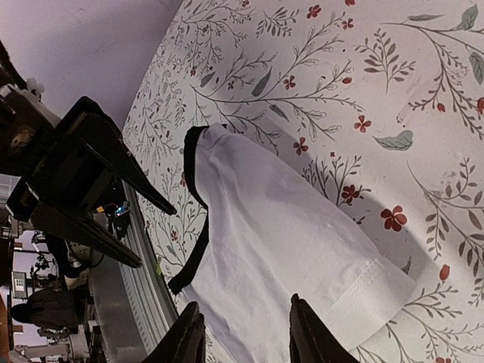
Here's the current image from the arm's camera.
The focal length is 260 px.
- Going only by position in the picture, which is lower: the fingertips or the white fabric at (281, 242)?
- the fingertips
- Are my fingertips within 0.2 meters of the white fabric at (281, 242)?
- yes
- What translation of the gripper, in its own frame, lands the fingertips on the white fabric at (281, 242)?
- right by 0.024 meters, down by 0.022 meters, forward by 0.071 meters
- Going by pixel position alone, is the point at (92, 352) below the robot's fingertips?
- yes
